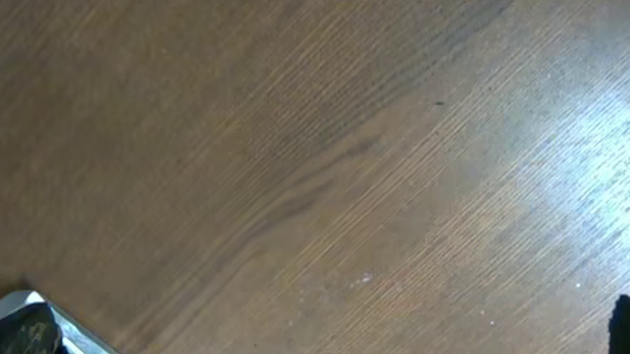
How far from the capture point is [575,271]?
34.0 cm

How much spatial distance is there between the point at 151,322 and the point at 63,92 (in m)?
0.153

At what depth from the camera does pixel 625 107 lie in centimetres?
31.4

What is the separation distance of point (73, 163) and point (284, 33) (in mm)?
149

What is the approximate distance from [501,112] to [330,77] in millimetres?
104

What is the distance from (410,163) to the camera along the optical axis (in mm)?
321

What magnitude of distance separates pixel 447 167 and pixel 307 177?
0.084 meters

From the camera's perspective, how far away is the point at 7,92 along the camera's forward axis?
1.012 ft

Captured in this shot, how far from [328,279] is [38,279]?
0.599 feet

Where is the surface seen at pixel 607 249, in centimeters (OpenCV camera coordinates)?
(18.4, 4.6, 33.7)

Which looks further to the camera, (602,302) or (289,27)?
(602,302)

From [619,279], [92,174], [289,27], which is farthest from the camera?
[619,279]

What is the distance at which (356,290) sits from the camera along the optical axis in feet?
1.122

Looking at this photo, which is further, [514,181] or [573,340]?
[573,340]

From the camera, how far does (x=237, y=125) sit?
12.39 inches

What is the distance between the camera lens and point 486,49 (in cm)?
30.5

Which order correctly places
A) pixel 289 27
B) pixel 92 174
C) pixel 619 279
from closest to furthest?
pixel 289 27 → pixel 92 174 → pixel 619 279

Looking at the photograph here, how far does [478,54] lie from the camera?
1.003ft

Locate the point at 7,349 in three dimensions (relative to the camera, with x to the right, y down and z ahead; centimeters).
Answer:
(-4.4, 2.4, 7.7)

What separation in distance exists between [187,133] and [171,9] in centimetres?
7.3

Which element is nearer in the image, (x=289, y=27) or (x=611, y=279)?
(x=289, y=27)

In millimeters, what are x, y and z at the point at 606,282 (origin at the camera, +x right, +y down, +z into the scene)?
(185, 67, 342)

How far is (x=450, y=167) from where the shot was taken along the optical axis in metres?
0.323
